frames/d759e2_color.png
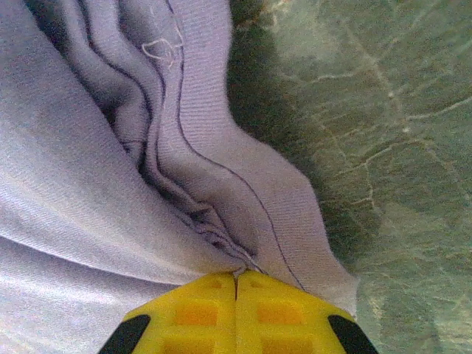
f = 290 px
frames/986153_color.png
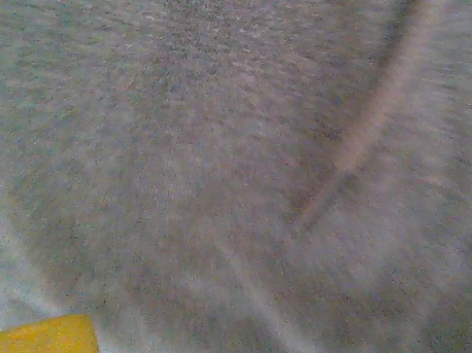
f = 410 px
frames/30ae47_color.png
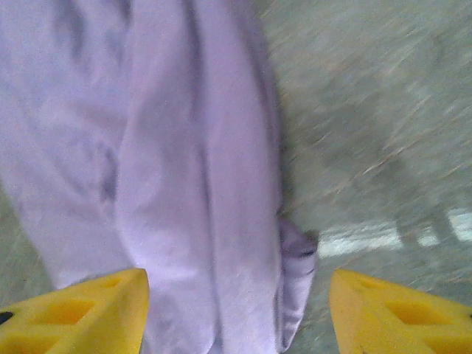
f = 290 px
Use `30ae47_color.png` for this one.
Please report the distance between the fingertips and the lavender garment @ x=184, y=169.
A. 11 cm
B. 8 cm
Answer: A
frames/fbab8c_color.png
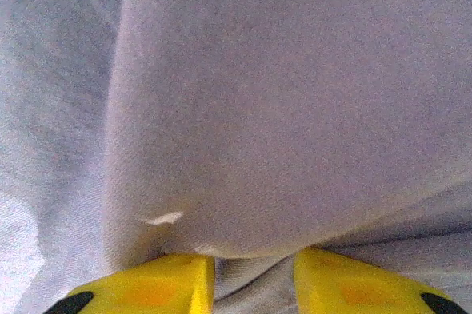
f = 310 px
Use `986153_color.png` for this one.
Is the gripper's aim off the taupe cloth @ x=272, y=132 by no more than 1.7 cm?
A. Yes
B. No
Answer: B
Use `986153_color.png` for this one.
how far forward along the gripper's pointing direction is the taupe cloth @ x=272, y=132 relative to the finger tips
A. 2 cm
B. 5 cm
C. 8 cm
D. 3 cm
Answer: B
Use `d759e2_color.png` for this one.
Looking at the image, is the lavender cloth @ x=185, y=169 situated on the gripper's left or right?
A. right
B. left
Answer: B
